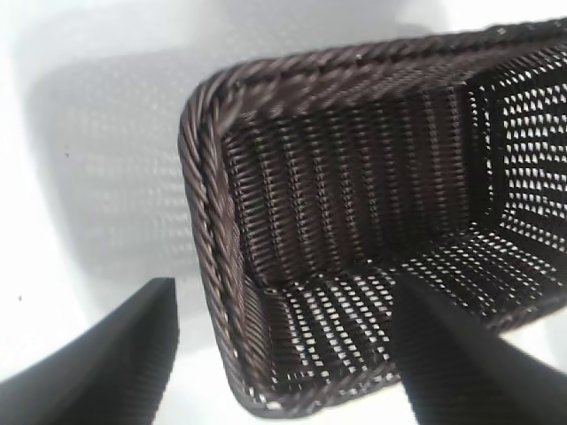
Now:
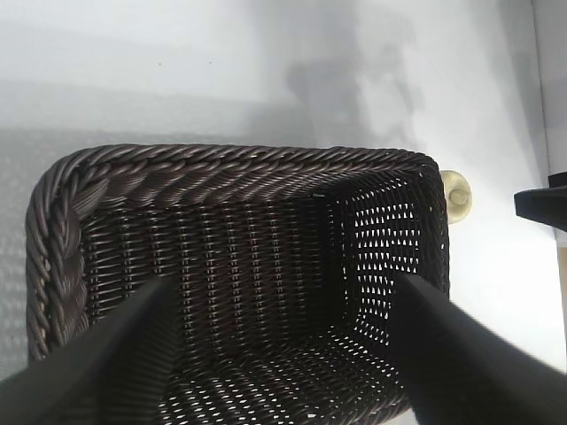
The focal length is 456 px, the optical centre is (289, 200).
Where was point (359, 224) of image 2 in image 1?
[508, 111]
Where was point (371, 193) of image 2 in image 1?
[526, 73]
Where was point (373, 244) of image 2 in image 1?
[526, 133]
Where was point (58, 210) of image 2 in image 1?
[205, 137]
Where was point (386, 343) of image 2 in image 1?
[539, 240]
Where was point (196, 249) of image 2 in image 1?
[328, 155]
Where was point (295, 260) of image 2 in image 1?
[433, 158]
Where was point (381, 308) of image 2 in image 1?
[534, 203]
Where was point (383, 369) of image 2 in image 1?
[536, 266]
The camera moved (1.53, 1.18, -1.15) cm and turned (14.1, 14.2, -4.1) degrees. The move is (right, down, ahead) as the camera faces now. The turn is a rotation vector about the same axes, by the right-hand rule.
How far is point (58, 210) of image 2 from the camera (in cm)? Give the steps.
Same point in image 1: (205, 137)
Lens distortion: small
Without the rotation = (205, 137) rotated by (-14.1, -14.2, 4.1) degrees = (81, 239)
Disparity in y = 239 − 210 = 29 px
Pixels from centre = 239 − 200 = 39 px
Depth = (focal length × move down − pixels from centre × move ahead) / disparity = (456 × 1.18 − 39 × (-1.15)) / 29 = (538.08 − (-44.85)) / 29 = 582.93 / 29 = 20.1 cm
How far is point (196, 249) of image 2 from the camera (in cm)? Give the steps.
Same point in image 1: (328, 155)
Lens distortion: small
Without the rotation = (328, 155) rotated by (-14.1, -14.2, 4.1) degrees = (213, 267)
Disparity in y = 267 − 249 = 18 px
Pixels from centre = 267 − 200 = 67 px
Depth = (focal length × move down − pixels from centre × move ahead) / disparity = (456 × 1.18 − 67 × (-1.15)) / 18 = (538.08 − (-77.05)) / 18 = 615.13 / 18 = 34.2 cm
